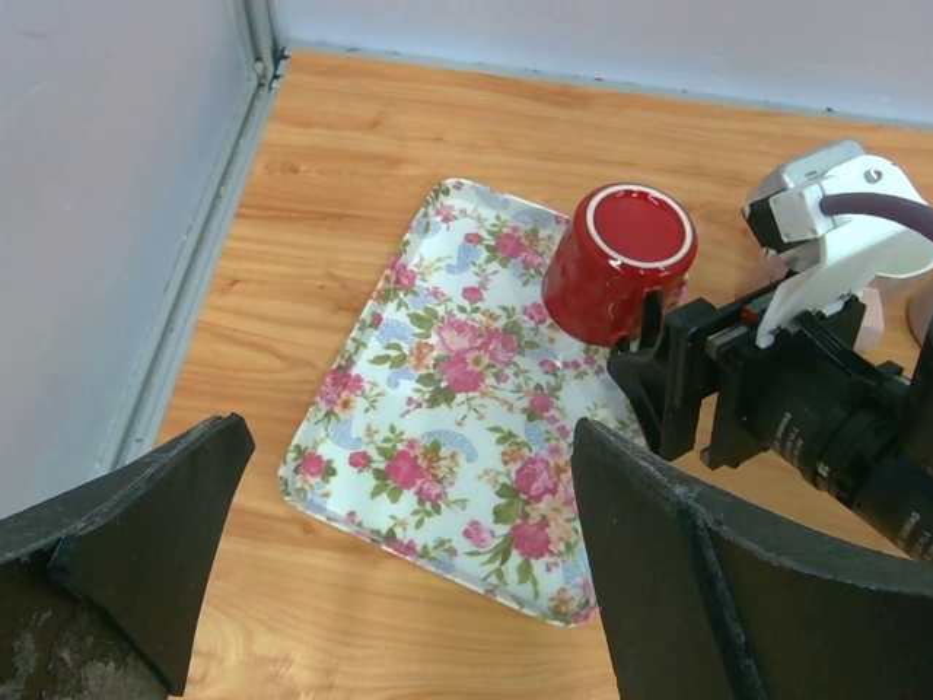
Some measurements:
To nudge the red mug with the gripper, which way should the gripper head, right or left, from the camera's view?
right
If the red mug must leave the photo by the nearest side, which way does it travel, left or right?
right
